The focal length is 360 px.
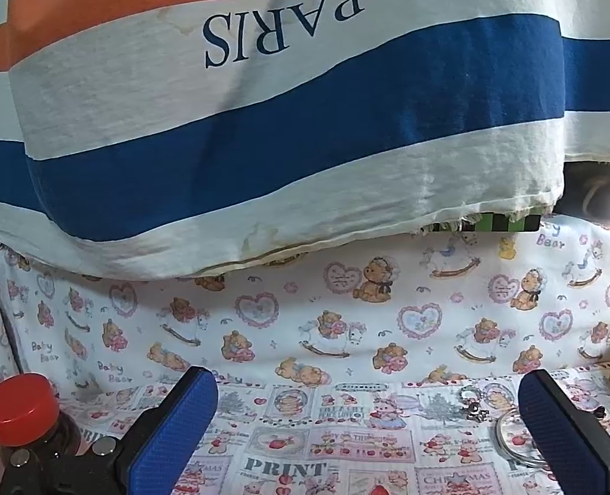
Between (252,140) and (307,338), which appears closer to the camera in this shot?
(252,140)

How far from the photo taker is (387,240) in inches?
10.24

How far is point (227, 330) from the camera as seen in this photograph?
11.73 inches

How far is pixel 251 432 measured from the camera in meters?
0.239

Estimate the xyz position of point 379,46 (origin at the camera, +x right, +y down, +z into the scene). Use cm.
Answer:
(3.8, -11.6, 17.7)

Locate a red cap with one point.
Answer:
(21,413)

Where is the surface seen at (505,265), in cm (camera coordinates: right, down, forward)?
(15.9, 1.3, 25.0)

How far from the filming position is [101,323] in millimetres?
309

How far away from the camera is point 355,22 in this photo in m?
0.187

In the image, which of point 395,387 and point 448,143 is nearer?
point 448,143

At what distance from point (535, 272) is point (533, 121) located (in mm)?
151

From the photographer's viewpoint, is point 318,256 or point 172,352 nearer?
point 318,256

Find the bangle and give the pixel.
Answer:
(512, 436)

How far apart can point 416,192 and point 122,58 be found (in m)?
0.192

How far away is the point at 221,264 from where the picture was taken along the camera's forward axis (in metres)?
0.232

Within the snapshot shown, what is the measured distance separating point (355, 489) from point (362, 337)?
5.14 inches

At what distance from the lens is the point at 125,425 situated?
0.247 metres

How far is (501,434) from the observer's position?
205mm

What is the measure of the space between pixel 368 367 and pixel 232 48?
10.62 inches
